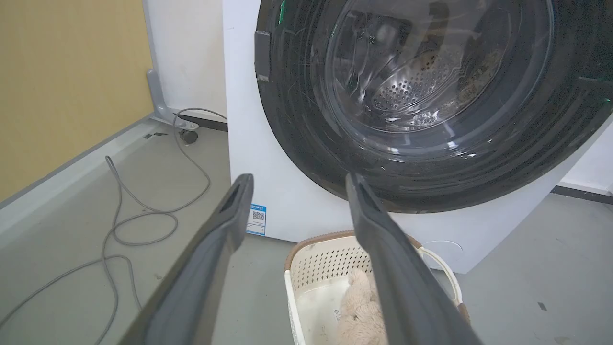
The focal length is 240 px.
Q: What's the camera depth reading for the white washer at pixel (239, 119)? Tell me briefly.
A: Maybe 41.2 centimeters.
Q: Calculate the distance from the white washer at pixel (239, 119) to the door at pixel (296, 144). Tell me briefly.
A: Straight line: 11.5 centimeters.
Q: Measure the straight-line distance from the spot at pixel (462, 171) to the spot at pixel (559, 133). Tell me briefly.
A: Around 13.6 centimeters.
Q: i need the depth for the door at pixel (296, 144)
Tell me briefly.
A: 38.8 centimeters.
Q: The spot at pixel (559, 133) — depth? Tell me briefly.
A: About 31.6 centimeters from the camera.
